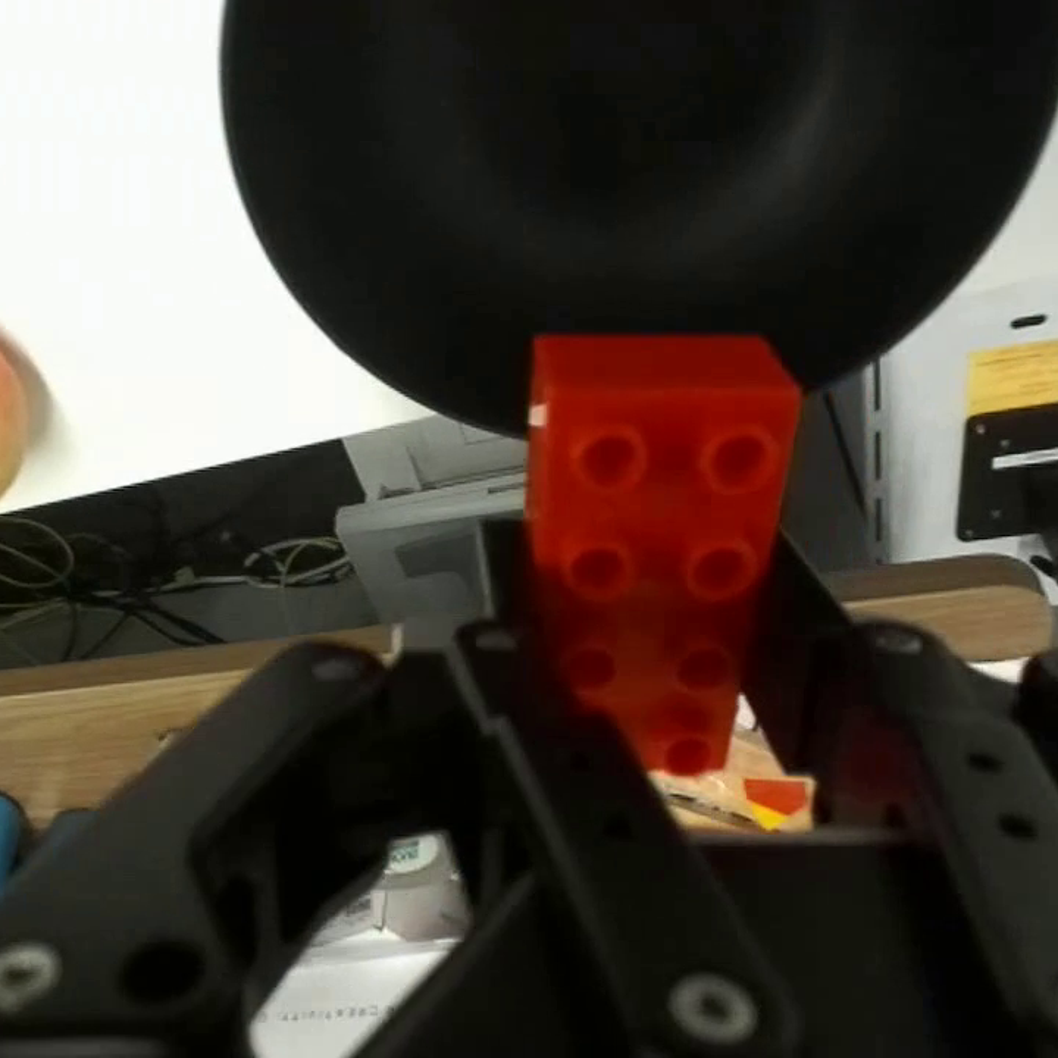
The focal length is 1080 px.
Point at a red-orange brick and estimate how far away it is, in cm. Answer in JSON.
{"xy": [650, 485], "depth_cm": 14.1}
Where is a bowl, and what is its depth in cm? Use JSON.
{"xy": [400, 221], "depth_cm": 28.1}
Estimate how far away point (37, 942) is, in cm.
8.1
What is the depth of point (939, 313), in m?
0.836
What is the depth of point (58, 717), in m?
0.669
